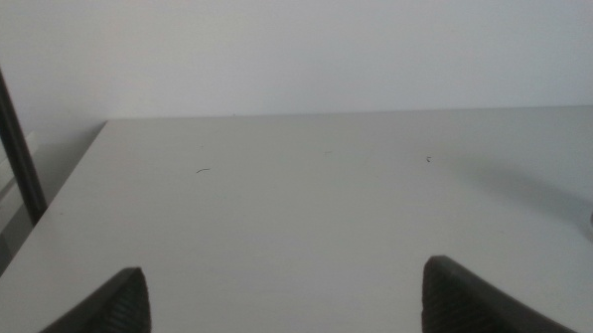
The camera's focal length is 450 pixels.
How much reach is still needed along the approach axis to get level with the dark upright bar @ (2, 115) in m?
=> 0.299
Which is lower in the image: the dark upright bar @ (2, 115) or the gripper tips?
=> the gripper tips
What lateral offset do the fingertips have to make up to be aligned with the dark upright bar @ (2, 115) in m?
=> left: 0.248
